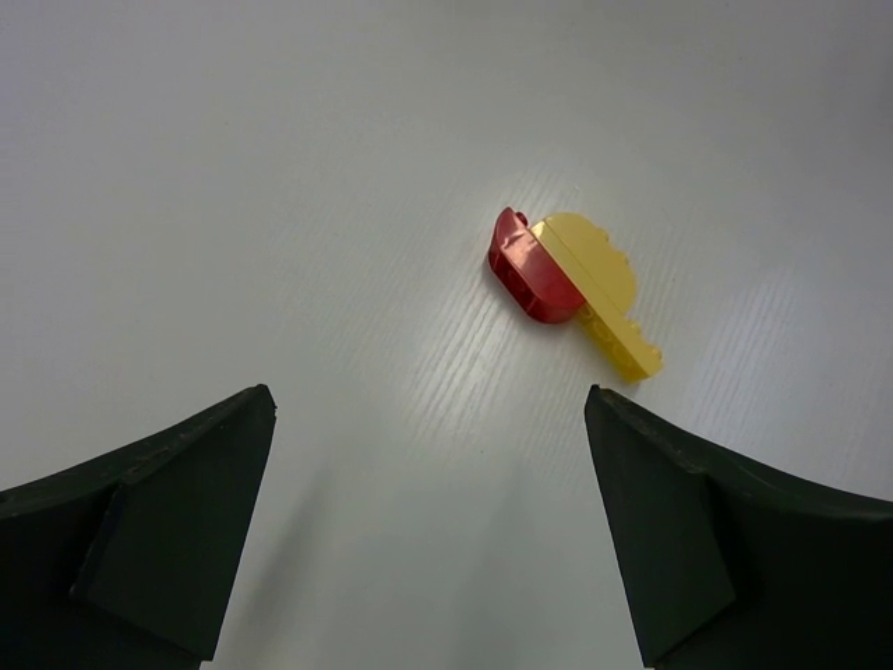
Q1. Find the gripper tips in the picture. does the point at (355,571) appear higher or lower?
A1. Lower.

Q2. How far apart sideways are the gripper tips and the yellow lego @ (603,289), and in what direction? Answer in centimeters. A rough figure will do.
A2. Right 8cm.

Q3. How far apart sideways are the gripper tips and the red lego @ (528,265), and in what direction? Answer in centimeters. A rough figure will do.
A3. Right 5cm.

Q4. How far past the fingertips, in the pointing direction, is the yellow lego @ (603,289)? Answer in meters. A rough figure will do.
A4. Around 0.11m.

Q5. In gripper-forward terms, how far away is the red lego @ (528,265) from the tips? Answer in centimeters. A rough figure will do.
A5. Around 12cm.

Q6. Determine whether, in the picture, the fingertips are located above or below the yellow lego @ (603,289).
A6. Below.

